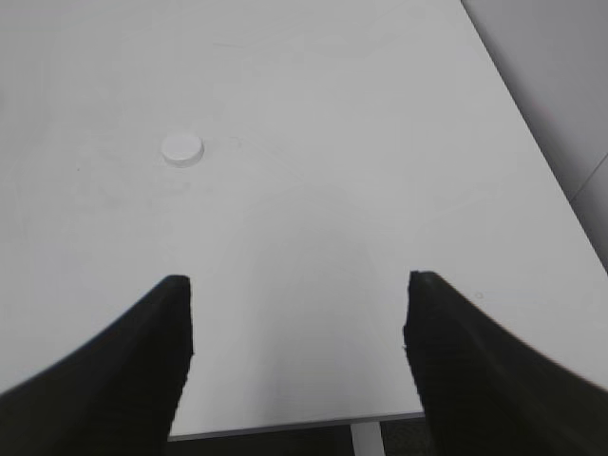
The round white cap has a depth from the camera of 44cm.
To reach the round white cap, the hand has to go left.
